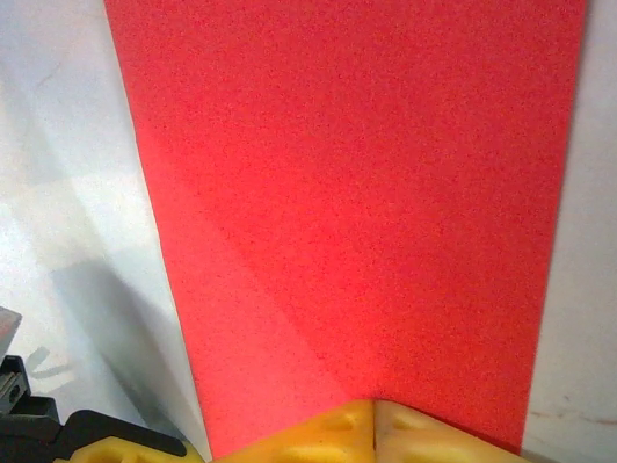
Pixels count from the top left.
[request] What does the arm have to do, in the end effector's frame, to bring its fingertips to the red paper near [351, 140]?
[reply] 4 millimetres to the left, then 56 millimetres up, then 8 millimetres forward.
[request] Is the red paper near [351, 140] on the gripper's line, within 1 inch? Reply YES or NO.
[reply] NO.
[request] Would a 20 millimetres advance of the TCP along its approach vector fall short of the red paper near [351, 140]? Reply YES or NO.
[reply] NO.
